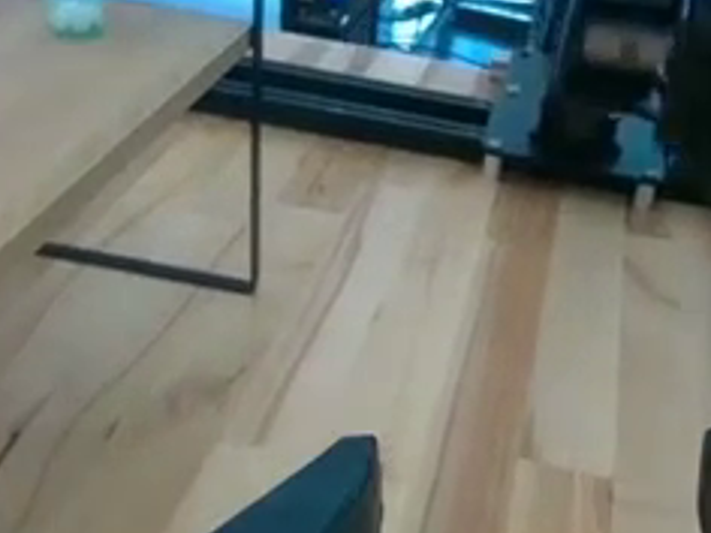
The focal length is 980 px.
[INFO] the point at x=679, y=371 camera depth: 503 mm
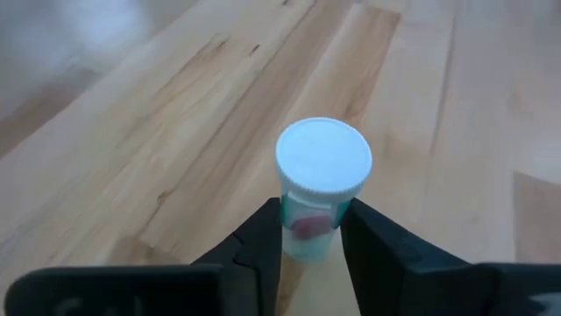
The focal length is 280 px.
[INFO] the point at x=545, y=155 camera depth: 165 mm
